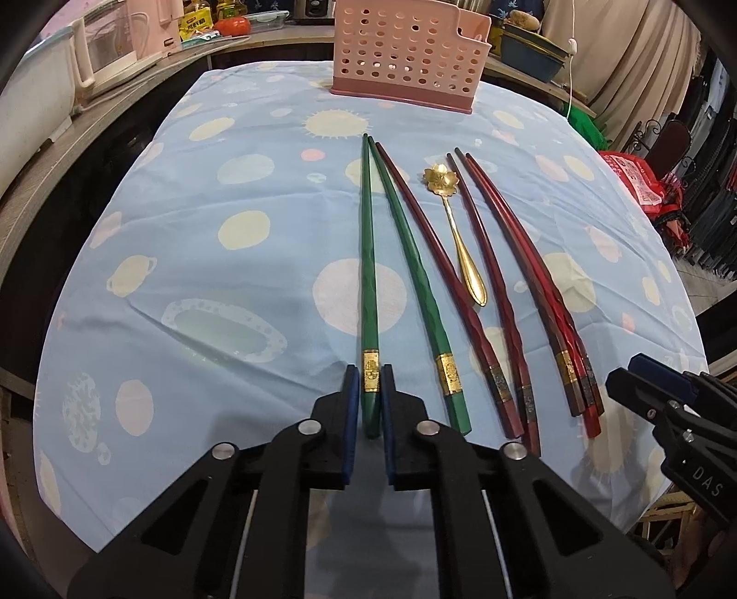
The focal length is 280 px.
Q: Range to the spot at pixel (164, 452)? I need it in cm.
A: Estimated at 9.5 centimetres.
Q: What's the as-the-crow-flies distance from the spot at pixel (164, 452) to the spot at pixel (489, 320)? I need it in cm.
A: approx 18.4 centimetres
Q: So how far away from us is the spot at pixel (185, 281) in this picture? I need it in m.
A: Roughly 0.141 metres from the viewpoint.
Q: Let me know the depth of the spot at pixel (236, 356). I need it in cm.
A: About 12.4 centimetres from the camera.
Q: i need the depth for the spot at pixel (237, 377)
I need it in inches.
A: About 4.7 inches.
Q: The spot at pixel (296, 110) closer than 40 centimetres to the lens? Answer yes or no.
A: yes
